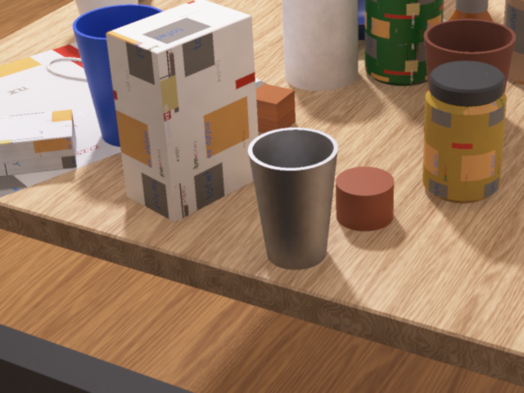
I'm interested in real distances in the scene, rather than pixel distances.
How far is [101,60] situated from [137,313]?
36.42 inches

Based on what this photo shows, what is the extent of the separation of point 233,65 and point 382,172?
151 millimetres

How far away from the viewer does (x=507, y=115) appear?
1.040m

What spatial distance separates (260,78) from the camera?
1142mm

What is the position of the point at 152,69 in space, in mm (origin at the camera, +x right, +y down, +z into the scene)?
(-85, -99, 833)

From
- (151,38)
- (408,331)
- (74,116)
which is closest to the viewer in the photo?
(408,331)

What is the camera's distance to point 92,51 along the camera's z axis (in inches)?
37.90

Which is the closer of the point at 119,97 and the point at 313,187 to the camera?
the point at 313,187

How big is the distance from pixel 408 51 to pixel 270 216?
13.67 inches

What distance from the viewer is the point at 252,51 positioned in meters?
0.894

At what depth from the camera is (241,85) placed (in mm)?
899

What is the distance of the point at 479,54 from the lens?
91.2 centimetres

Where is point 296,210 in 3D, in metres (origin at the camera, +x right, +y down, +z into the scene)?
(0.026, 0.011, 0.796)

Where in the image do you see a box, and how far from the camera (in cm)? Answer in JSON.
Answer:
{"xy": [185, 106], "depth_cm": 86.1}

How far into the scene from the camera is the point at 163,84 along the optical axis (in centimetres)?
83.6

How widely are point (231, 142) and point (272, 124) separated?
11.5 centimetres

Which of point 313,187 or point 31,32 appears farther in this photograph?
point 31,32

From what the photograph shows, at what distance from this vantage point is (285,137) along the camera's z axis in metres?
0.832

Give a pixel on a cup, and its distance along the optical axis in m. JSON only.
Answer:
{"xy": [294, 193], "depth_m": 0.787}
